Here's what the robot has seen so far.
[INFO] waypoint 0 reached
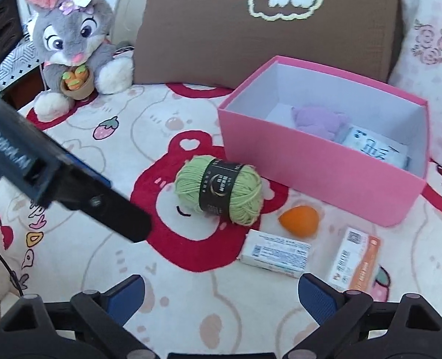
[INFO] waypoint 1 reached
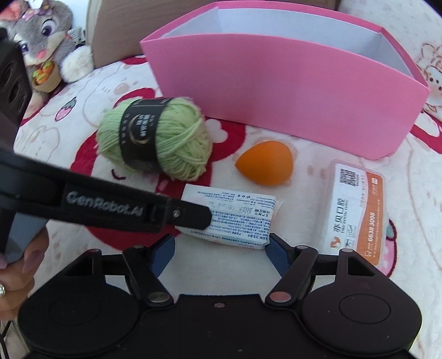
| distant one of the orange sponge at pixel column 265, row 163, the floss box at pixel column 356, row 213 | orange sponge |
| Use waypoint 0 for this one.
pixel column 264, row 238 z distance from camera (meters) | 0.33 |
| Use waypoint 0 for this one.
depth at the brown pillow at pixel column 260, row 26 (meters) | 0.46 |
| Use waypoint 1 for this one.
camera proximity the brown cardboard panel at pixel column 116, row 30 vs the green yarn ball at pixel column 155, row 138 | green yarn ball |
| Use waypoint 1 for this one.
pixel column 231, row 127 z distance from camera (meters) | 0.23 |
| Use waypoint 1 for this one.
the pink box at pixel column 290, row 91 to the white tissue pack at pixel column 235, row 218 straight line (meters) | 0.12 |
